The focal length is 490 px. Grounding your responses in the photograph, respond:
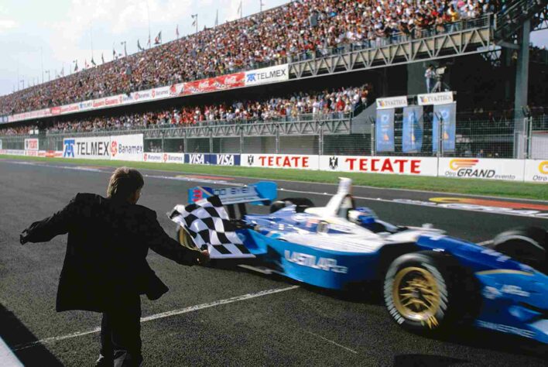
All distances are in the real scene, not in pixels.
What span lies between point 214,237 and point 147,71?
43516 millimetres

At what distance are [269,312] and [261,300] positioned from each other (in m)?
0.37

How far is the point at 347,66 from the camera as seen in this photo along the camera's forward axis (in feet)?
81.2

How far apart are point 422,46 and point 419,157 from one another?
593 centimetres

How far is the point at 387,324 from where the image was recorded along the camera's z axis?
13.1 feet

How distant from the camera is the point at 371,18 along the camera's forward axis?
81.9 feet

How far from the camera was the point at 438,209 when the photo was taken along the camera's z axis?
10.1m

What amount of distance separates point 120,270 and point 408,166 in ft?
55.5

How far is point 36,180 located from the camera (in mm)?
18562

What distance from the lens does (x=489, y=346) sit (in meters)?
3.54

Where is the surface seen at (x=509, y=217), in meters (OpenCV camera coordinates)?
(4.32, 0.63, 9.02)

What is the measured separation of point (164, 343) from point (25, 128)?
77155 mm

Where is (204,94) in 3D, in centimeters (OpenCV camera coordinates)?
(-518, -662, 3675)

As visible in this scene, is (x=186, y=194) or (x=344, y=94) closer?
(x=186, y=194)

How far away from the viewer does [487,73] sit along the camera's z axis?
2322 centimetres

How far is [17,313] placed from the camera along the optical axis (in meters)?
4.32

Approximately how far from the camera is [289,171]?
21.4 m

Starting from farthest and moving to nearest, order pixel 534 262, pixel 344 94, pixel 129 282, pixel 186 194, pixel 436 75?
pixel 344 94 > pixel 436 75 > pixel 186 194 > pixel 534 262 > pixel 129 282

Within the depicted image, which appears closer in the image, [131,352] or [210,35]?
[131,352]

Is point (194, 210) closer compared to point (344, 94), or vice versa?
point (194, 210)

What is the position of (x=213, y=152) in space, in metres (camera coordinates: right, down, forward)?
(-3.46, -1.78, 27.97)

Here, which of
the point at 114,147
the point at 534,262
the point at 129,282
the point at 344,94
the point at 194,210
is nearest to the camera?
the point at 129,282

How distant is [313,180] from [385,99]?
4.65m
